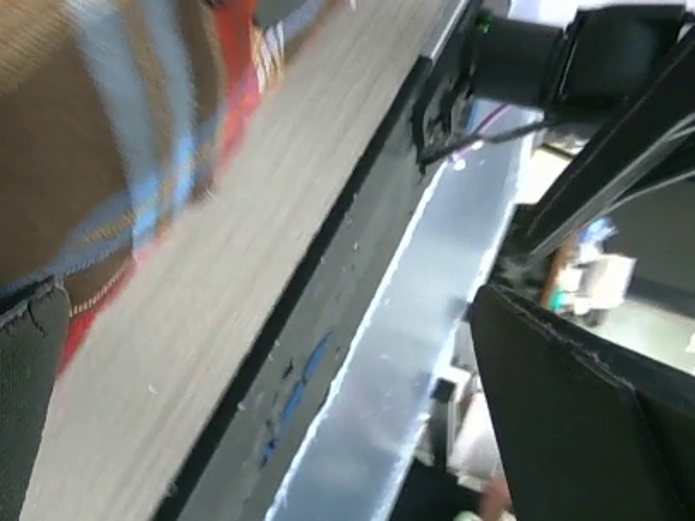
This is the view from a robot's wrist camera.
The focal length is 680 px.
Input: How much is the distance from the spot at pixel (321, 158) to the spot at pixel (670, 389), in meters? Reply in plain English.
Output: The real-world distance between the spot at pixel (321, 158) and the spot at pixel (670, 389) is approximately 0.253 meters.
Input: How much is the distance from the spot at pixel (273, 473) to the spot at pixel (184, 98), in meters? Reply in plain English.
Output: The real-world distance between the spot at pixel (273, 473) and the spot at pixel (184, 98) is approximately 0.298 meters.
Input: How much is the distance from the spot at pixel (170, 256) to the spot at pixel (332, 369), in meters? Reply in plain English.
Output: The real-world distance between the spot at pixel (170, 256) and the spot at pixel (332, 369) is approximately 0.230 meters.
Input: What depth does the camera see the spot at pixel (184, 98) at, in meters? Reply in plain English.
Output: The estimated depth of the spot at pixel (184, 98) from the camera is 0.152 meters.
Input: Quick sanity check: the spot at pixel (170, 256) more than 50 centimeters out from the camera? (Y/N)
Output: N.
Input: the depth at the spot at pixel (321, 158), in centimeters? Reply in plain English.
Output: The spot at pixel (321, 158) sits 32.8 centimeters from the camera.
